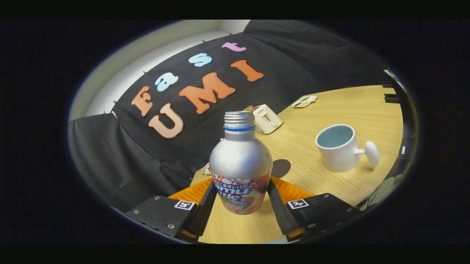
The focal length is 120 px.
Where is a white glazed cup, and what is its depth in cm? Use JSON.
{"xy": [335, 140], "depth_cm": 17.8}
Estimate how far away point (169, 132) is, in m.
0.765
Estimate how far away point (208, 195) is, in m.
0.100
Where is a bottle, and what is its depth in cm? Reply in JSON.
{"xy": [240, 160], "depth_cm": 9.6}
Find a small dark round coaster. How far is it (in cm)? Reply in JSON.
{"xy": [281, 164], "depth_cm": 29.7}
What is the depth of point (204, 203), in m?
0.085
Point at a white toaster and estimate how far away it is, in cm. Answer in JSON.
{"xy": [268, 121], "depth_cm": 52.9}
